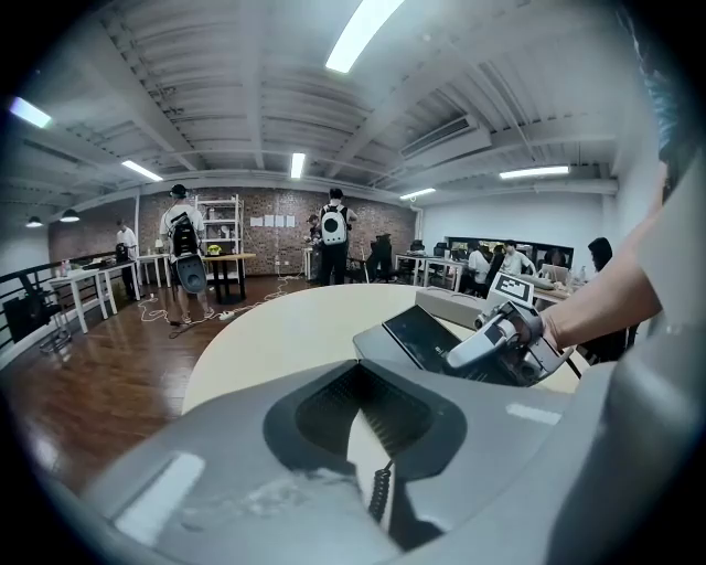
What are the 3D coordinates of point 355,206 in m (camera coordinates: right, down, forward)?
(0.010, -2.091, 4.763)

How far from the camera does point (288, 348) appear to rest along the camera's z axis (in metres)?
0.319

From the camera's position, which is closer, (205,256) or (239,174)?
(205,256)

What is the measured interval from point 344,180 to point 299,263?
8.909 feet

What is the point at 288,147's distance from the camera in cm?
277.3

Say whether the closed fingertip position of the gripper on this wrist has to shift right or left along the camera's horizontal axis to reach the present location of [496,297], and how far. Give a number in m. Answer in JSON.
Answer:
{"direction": "right", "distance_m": 0.190}

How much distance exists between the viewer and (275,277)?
4.064 metres

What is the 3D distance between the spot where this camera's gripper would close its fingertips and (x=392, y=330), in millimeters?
122

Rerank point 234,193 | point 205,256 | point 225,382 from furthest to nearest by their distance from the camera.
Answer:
point 234,193 → point 205,256 → point 225,382

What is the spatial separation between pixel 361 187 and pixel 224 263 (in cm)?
378.7

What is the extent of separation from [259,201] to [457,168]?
15.846 feet

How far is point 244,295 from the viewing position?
98.15 inches

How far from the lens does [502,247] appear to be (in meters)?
2.211

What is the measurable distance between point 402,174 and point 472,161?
1.608 meters

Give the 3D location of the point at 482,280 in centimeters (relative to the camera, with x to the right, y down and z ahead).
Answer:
(215.3, 7.2, 242.1)

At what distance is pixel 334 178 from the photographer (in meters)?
4.295

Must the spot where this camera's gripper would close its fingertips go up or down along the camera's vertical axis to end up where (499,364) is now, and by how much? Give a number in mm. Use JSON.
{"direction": "down", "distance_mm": 43}

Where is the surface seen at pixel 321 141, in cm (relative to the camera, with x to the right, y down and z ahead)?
(-65.8, -262.4, 268.2)

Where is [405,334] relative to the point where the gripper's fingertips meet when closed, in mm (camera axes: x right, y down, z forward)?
(59, 25, 103)

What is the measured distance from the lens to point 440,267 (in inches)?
178.74

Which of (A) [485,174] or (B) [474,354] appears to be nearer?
(B) [474,354]

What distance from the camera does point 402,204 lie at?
5411 millimetres

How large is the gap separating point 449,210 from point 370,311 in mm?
5253

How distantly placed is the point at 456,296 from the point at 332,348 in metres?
0.427

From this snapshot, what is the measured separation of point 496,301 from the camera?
19.3 cm

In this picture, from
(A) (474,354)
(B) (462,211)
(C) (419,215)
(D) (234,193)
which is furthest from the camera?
(C) (419,215)
